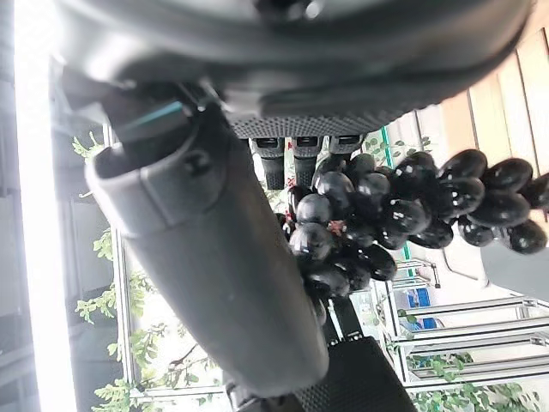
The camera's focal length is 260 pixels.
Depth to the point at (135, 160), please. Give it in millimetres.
53mm
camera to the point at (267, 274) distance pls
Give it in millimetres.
68mm
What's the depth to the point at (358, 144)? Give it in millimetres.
119mm
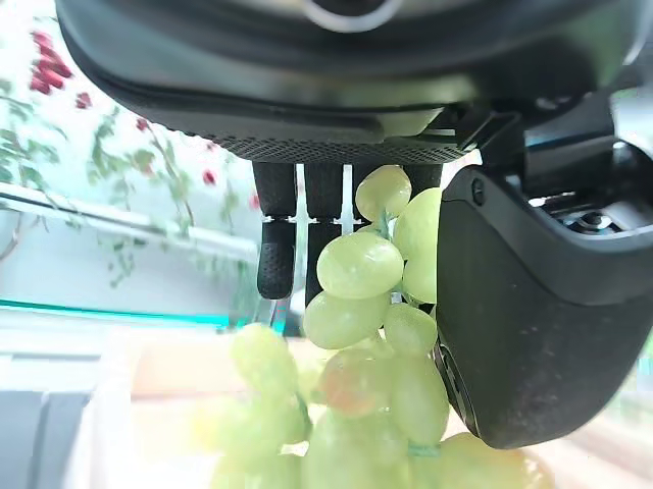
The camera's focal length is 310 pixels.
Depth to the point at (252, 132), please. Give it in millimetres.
63mm
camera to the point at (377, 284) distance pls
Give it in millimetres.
98mm
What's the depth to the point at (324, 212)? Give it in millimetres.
149mm
